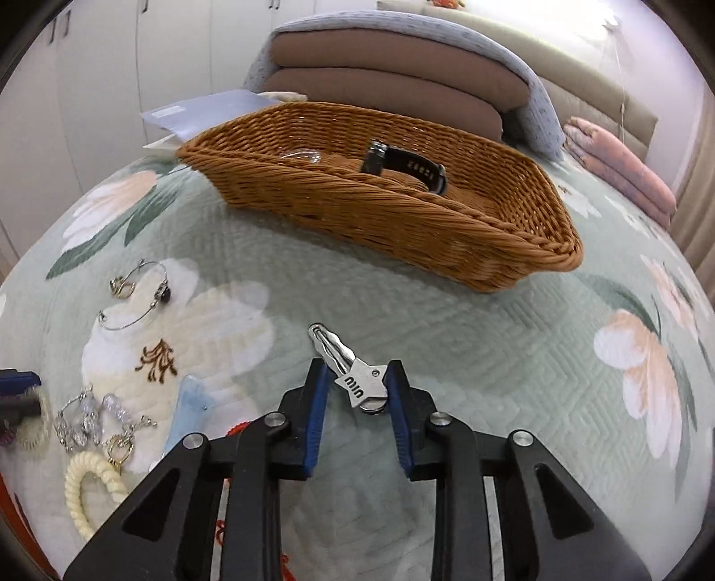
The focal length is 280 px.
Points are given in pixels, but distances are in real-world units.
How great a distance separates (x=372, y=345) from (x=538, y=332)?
11.2cm

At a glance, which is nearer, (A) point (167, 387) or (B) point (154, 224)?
(A) point (167, 387)

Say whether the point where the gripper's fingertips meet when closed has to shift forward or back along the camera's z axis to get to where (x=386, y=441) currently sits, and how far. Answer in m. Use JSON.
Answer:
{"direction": "back", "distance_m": 0.024}

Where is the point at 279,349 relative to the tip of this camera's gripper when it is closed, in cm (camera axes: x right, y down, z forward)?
(-3.9, -1.1, 0.1)

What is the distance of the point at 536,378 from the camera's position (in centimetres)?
12.9

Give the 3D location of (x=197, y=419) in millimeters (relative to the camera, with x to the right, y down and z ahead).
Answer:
(-70, 54, 99)

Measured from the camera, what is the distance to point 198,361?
11.9 centimetres

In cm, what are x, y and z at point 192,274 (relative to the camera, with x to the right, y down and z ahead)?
(-10.6, -1.5, 15.5)

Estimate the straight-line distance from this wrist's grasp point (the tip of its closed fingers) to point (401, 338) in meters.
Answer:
0.03

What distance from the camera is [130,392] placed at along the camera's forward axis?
0.10 metres

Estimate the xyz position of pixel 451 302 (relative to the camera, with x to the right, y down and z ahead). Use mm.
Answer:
(58, 3, 160)

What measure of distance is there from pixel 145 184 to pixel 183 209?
12.0cm

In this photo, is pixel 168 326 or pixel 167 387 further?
pixel 168 326

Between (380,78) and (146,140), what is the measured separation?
3.227 ft

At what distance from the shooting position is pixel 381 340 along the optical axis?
0.14m

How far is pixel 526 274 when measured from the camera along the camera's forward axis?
133 millimetres

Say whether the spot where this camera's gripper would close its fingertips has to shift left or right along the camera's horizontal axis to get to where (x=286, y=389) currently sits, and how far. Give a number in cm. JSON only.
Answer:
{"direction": "left", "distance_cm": 3.3}

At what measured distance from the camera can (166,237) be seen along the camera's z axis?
0.18 m

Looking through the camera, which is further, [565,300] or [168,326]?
[565,300]

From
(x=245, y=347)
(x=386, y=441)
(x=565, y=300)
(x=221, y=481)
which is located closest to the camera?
(x=221, y=481)

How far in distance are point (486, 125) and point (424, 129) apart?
1.239ft

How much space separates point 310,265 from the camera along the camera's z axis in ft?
0.55

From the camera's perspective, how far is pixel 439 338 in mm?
142

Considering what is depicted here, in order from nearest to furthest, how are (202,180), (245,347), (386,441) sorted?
(386,441) < (245,347) < (202,180)

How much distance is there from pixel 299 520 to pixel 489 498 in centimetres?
8.2

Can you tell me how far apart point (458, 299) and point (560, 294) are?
104 mm

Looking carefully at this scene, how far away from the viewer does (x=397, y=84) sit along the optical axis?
1.530ft
